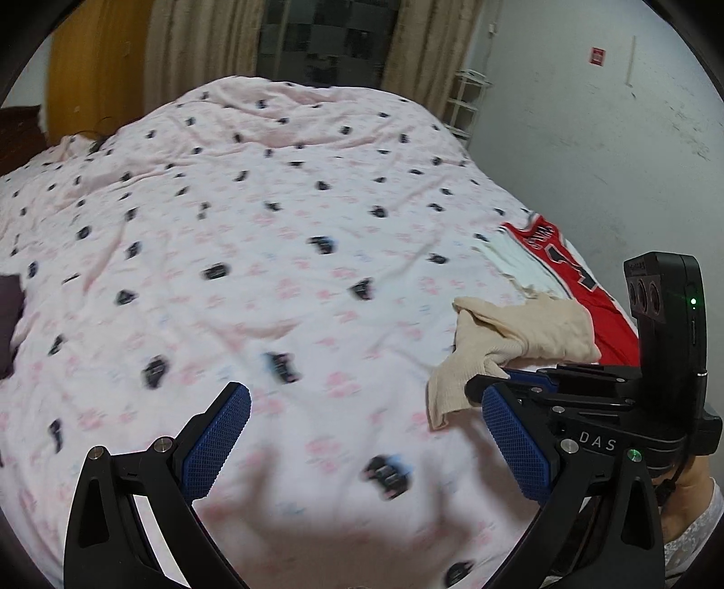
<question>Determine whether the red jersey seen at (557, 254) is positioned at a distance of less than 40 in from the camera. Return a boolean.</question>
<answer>True</answer>
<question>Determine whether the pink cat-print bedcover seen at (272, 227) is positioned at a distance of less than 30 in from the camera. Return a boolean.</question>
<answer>True</answer>
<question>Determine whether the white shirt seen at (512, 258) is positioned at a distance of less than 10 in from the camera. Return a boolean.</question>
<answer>False</answer>
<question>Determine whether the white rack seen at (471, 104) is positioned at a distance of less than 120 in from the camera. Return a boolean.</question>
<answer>True</answer>
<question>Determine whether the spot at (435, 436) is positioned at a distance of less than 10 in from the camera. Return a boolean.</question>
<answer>True</answer>
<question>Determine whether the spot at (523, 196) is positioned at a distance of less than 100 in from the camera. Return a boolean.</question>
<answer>True</answer>
